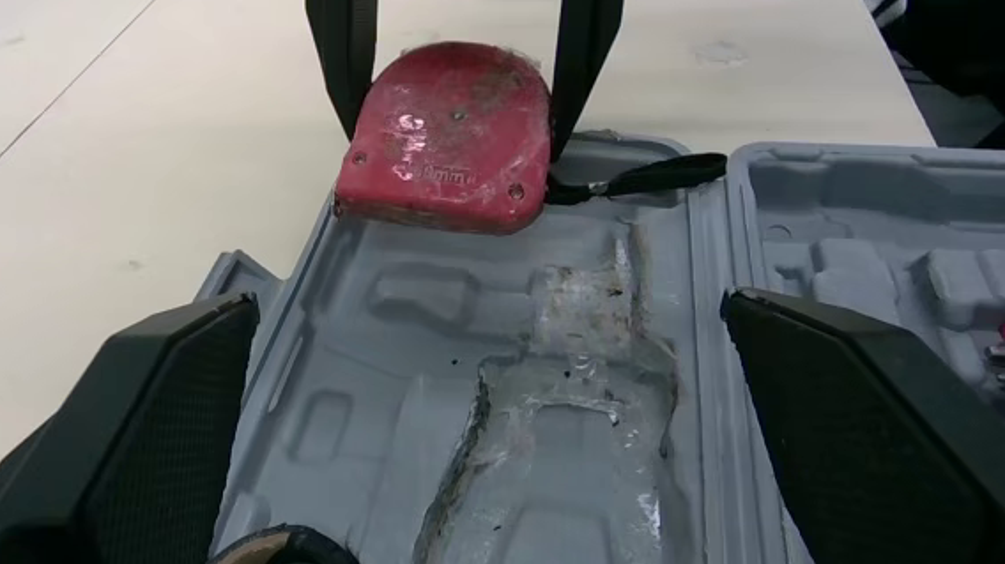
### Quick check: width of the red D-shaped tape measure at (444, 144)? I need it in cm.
about 6 cm

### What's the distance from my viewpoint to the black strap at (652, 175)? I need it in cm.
about 22 cm

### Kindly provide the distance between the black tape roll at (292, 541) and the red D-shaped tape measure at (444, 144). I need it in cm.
about 11 cm

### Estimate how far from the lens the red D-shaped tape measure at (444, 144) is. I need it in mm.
about 196 mm

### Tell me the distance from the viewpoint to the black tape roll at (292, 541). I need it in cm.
about 16 cm

